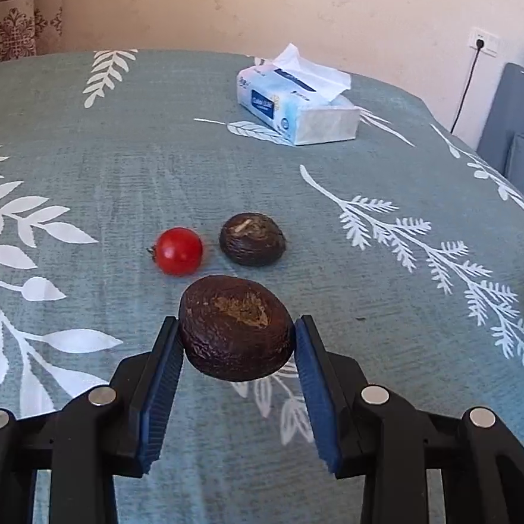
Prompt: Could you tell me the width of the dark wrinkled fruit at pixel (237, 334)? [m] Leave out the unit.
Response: 0.037

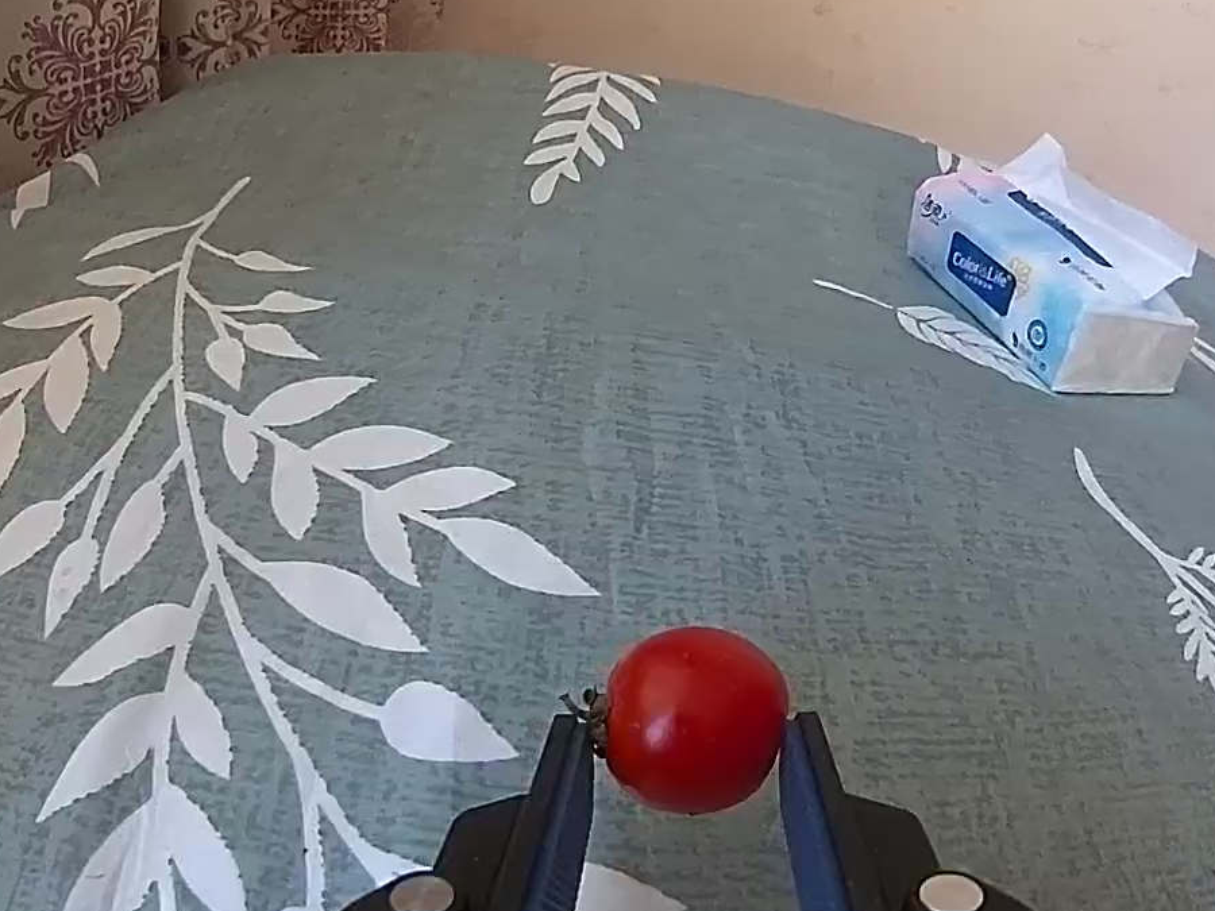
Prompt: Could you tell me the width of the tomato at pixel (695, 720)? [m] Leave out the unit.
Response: 0.029

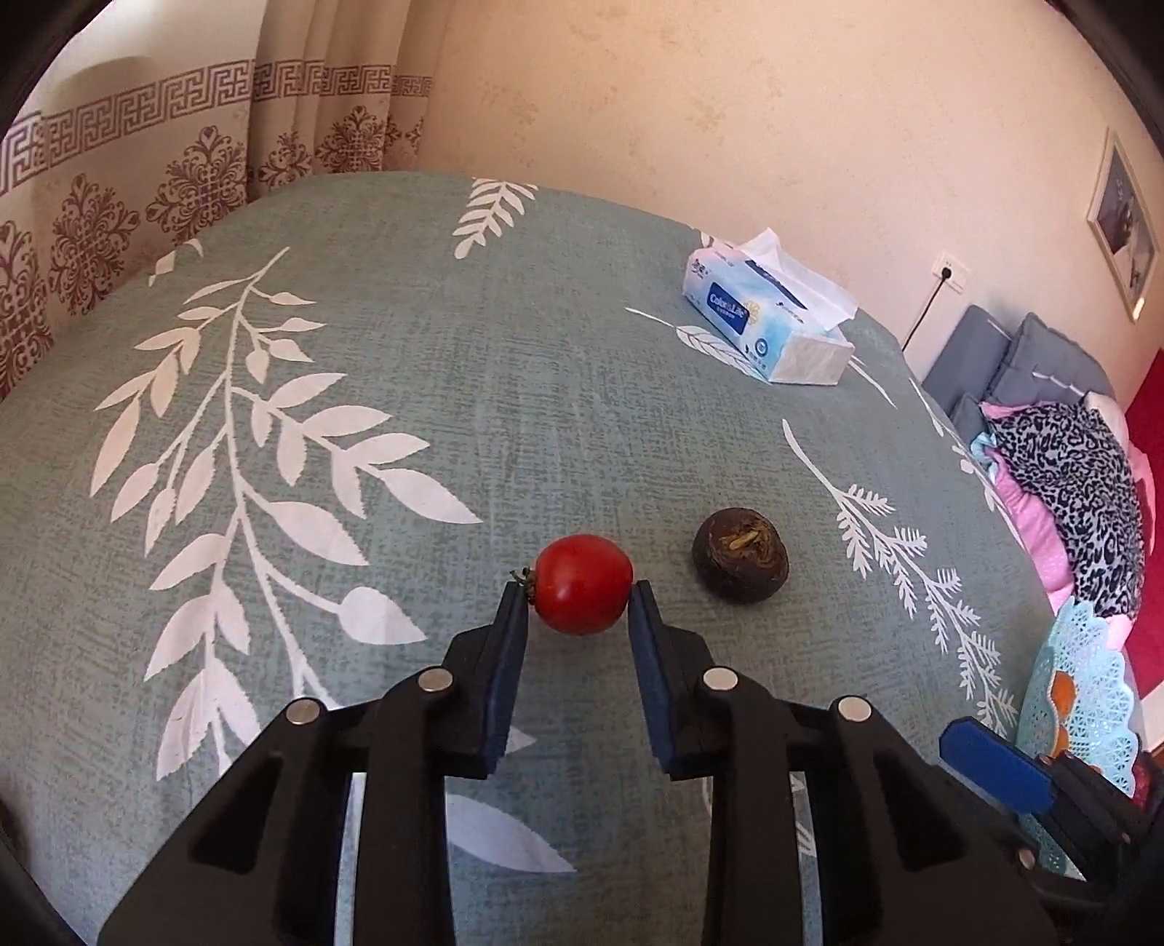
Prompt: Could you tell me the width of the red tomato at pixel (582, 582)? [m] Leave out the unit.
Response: 0.029

